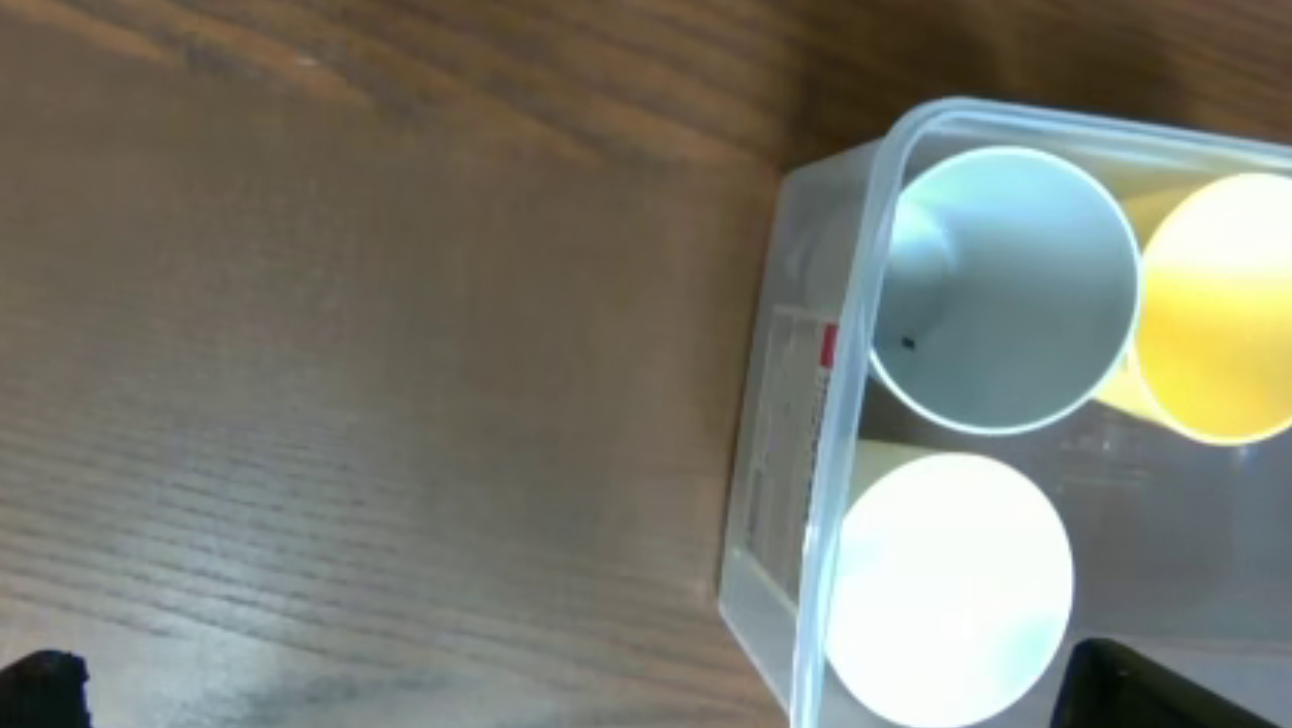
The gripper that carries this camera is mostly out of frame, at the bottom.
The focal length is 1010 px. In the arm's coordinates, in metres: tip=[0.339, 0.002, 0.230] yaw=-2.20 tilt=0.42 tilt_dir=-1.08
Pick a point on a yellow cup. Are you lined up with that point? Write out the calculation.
Yellow cup: at (1243, 339)
Going straight down, the gripper lands at: (409, 387)
Error right in the image ≈ 0.248 m
Error up in the image ≈ 0.021 m
Image right, in the arm's axes = (cos(yaw), sin(yaw)) = (cos(-2.20), sin(-2.20)) = (-0.589, -0.808)
Image up, in the arm's axes = (-sin(yaw), cos(yaw)) = (0.808, -0.589)
Move = error right × image right + error up × image up = 0.248 × (-0.589, -0.808) + 0.021 × (0.808, -0.589) = (-0.129, -0.213) m
Goal = tip + move = (0.339, 0.002) + (-0.129, -0.213) = (0.210, -0.211) m
Distance to move = √((-0.129)² + (-0.213)²) = 0.249 m
Lined up (within 0.02 m)? 0.249 ≥ 0.02, so no
